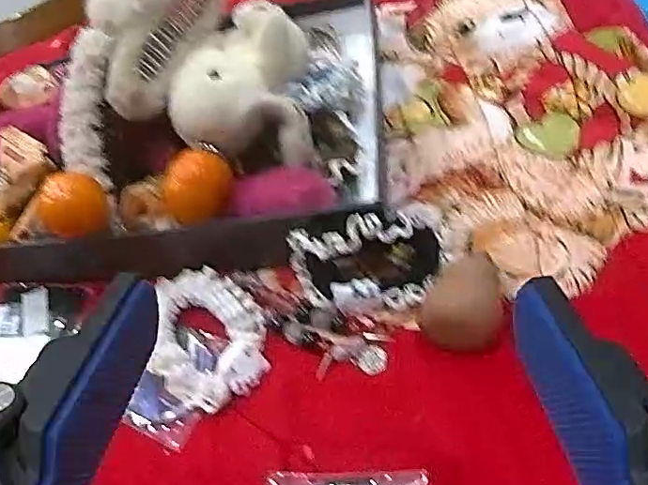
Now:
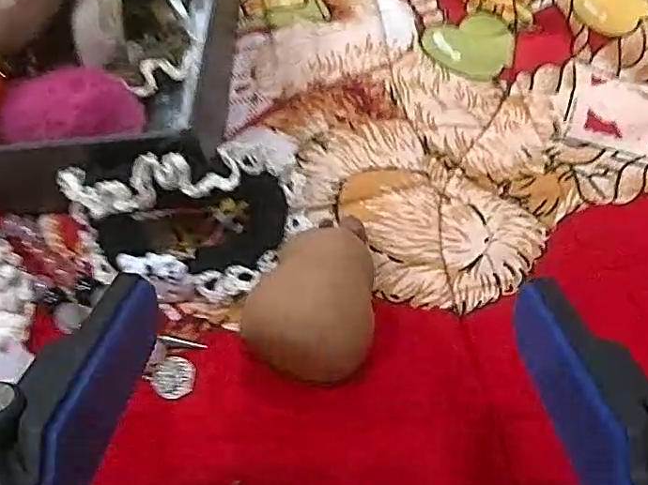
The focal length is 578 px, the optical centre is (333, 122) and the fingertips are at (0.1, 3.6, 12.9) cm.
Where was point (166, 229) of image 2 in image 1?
[355, 269]
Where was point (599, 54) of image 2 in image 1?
[638, 131]
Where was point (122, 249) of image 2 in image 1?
[332, 281]
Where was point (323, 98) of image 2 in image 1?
[454, 179]
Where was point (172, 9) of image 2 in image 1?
[342, 125]
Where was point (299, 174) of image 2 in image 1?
[445, 228]
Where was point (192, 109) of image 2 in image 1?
[377, 188]
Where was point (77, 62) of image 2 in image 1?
[280, 164]
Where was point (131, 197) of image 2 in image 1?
[346, 244]
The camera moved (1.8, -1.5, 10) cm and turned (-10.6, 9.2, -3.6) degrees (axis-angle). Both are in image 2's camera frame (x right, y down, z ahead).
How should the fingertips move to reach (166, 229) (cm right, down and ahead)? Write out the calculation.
Same point in image 1: (355, 269)
Lens distortion: too large to triangulate
Depth ~ 17.9 cm
Right of the camera ~ -5.4 cm
Down from the camera ~ 3.5 cm
From the fingertips = (right, down, depth) - fingertips = (-5.4, 3.5, 17.9) - (0.1, 3.6, 12.9) = (-5.5, -0.1, 5.0) cm
Is that point where the fingertips would close? no
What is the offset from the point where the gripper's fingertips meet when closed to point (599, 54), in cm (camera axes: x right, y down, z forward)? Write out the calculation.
Same point in image 1: (638, 131)
Lens distortion: too large to triangulate
Depth ~ 20.8 cm
Right of the camera ~ 10.4 cm
Down from the camera ~ -2.7 cm
From the fingertips = (right, down, depth) - fingertips = (10.4, -2.7, 20.8) - (0.1, 3.6, 12.9) = (10.3, -6.3, 7.9) cm
Is that point where the fingertips would close? no
